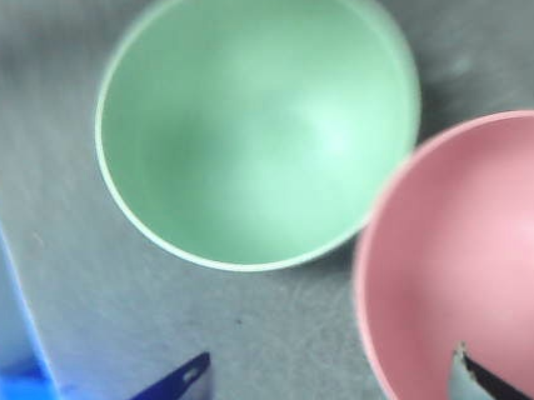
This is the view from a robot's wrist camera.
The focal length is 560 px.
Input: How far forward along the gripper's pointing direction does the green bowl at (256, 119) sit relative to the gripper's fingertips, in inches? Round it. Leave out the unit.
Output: 9
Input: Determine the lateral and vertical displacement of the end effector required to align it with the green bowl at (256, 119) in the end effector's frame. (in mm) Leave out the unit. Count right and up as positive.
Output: -44, 29
